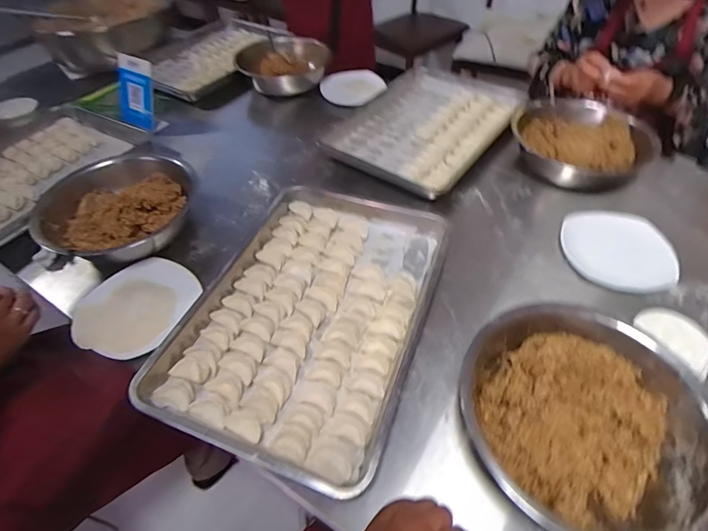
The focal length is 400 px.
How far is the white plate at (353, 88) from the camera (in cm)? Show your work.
Opposite edges: (321, 93), (386, 83)
True size ≈ 19.0 cm
Size in the image = √((386 - 321)² + (93 - 83)²) = 66 px
Distance from the camera = focal length · true size / size in the image = 400 · 19.0 / 66 = 115.2 cm
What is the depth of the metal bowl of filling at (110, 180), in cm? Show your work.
Opposite edges: (34, 205), (188, 212)
True size ≈ 31.4 cm
Size in the image = √((188 - 34)² + (212 - 205)²) = 154 px
Distance from the camera = focal length · true size / size in the image = 400 · 31.4 / 154 = 81.6 cm
